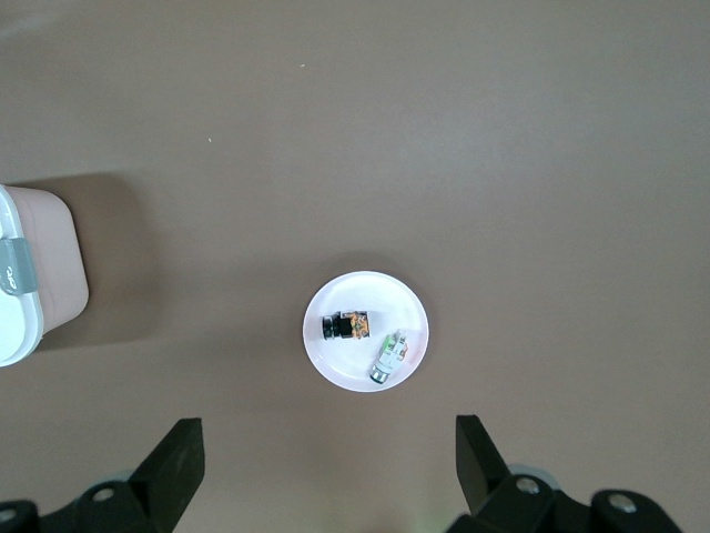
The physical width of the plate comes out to 7.3 in.
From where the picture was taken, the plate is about 25.7 in away.
